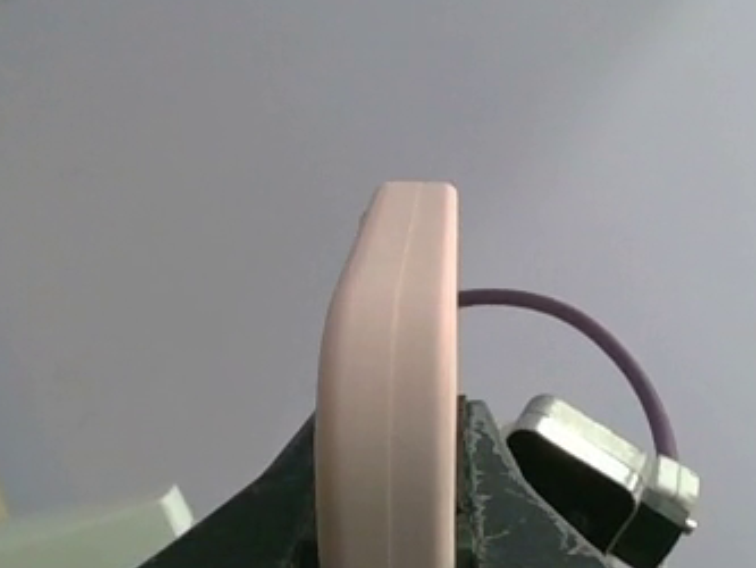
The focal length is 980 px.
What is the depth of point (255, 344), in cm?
85.3
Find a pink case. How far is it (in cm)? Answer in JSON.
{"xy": [387, 357], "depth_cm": 9.0}
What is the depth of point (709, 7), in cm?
92.9
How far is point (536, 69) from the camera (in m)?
0.910
